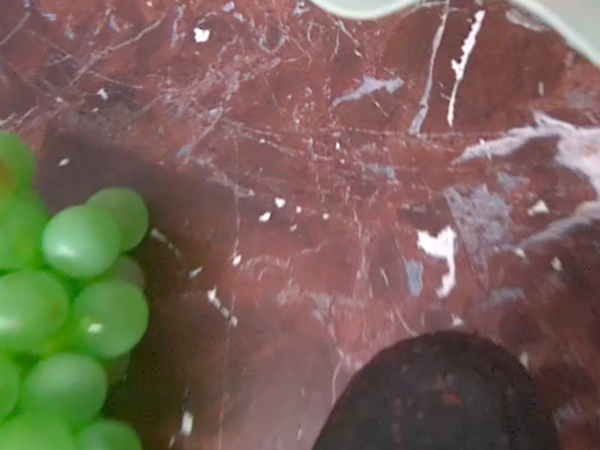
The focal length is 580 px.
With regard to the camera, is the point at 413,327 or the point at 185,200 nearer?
the point at 413,327

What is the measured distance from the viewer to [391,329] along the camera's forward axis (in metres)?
0.15

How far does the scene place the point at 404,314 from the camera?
0.15m

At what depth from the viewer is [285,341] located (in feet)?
0.56

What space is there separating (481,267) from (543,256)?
1.6 centimetres

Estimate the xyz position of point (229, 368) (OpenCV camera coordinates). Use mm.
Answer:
(-18, 38, 178)

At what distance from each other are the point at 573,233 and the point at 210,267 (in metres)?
0.11

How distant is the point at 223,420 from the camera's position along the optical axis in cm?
17.7

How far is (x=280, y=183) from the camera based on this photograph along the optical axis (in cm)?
17.9

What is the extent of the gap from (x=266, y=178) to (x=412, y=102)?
49mm

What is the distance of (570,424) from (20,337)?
0.13 m

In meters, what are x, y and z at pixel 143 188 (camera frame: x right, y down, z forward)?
(-0.048, -0.012, 0.205)

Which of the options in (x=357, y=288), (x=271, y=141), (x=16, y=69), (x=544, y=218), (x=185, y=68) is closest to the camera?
(x=544, y=218)

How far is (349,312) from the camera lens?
162 mm

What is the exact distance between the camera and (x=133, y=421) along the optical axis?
19.2 cm

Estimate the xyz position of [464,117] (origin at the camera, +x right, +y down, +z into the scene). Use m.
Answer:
(0.045, -0.028, 0.153)

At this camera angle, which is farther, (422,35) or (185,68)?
(185,68)

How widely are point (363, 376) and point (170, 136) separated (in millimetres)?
128

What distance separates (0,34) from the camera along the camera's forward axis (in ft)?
0.83

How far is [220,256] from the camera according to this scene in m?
0.19

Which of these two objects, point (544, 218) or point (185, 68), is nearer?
point (544, 218)

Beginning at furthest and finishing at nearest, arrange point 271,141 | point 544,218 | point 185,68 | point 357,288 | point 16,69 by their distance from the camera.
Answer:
point 16,69 > point 185,68 > point 271,141 > point 357,288 > point 544,218

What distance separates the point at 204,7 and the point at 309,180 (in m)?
0.07
